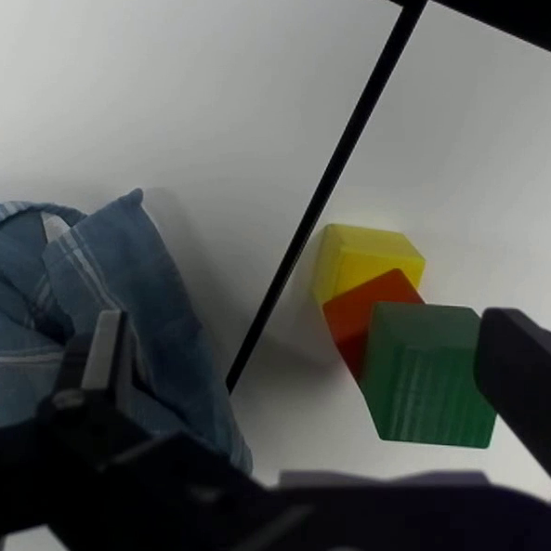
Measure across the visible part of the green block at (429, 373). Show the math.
Actual size: about 6.7 cm
Edges: (424, 442), (434, 305)
Size in pixels = sqrt((434 - 424)^2 + (442 - 305)^2) = 137 px
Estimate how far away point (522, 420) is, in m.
0.144
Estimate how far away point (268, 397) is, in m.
0.474
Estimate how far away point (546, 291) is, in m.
0.433
